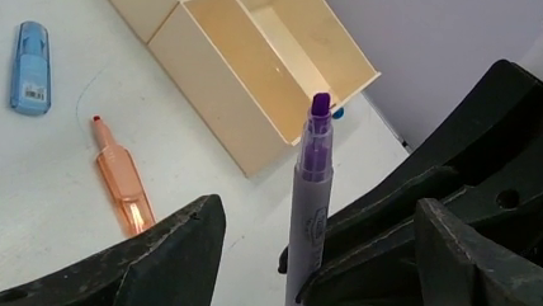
To grab the orange-tipped pen @ (117, 165), do I steer left or right? -> Left, I think.
How far are you from the purple marker @ (314, 166)? Measure from the fingertips. I need it in cm. Round it. -> It's 2 centimetres.
how far ahead along the gripper direction is the orange-tipped pen @ (117, 165)
I need it in cm. Round it. -> 16 centimetres along the approach axis.
